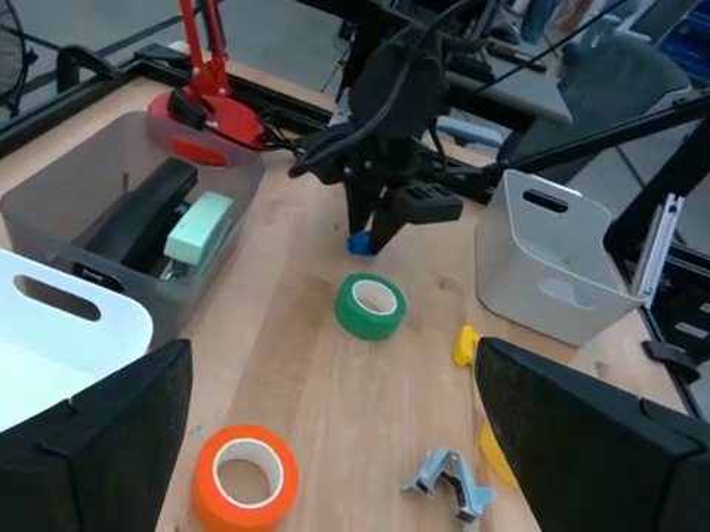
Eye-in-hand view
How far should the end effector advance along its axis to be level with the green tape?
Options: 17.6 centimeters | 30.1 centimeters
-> 30.1 centimeters
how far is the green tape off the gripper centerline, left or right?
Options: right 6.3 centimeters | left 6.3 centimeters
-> right 6.3 centimeters
